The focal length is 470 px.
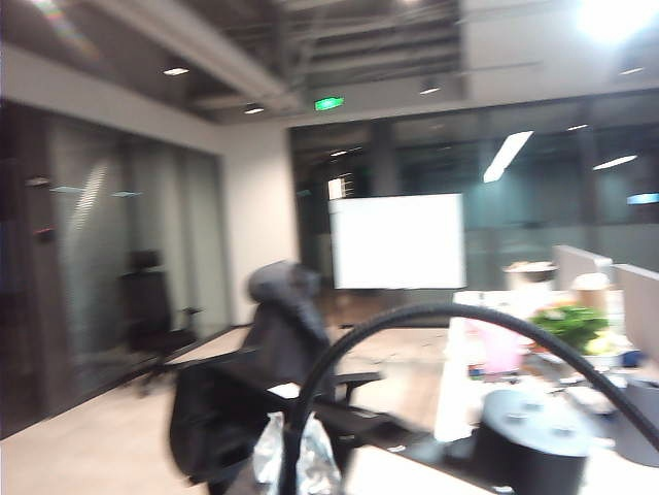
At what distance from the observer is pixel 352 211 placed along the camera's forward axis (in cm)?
284.8

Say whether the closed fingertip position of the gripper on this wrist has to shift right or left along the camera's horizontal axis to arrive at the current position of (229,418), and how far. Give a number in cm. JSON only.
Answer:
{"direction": "left", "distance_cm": 8.7}

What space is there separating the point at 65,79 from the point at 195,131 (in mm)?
1318

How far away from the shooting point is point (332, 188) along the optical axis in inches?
176.74

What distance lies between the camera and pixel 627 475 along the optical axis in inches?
31.34

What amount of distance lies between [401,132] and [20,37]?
291.4cm

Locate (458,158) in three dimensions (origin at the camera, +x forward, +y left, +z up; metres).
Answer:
(4.156, -1.091, 0.776)

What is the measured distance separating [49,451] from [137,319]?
962 millimetres

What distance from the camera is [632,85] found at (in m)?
3.701

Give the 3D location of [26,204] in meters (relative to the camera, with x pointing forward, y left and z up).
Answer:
(2.835, 1.864, 0.248)

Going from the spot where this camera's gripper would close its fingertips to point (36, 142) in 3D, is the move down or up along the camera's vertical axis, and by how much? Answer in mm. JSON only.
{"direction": "up", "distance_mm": 679}

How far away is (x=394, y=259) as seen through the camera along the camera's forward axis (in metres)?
2.796

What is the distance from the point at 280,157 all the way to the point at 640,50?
306.7 centimetres

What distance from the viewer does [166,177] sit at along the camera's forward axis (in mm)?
3984

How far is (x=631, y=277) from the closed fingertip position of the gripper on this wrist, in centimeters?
173.4

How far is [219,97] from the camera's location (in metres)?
4.305

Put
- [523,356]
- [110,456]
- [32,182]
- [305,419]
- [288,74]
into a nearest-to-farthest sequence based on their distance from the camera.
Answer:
[305,419]
[523,356]
[110,456]
[32,182]
[288,74]

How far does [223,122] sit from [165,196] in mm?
1014

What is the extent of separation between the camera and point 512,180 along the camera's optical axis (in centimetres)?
402.2

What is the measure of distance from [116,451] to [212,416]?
241.4 cm

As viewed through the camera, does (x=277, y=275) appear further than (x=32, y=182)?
No

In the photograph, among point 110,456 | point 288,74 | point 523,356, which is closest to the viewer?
point 523,356

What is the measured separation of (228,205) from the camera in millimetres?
4534

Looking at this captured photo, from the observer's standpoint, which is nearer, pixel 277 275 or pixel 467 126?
pixel 277 275

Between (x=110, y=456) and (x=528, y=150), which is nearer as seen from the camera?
(x=110, y=456)

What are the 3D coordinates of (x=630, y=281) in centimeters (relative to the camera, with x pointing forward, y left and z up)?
(153.1, -96.0, -11.4)

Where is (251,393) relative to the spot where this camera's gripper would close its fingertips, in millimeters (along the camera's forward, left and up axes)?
(311, 64, -91)
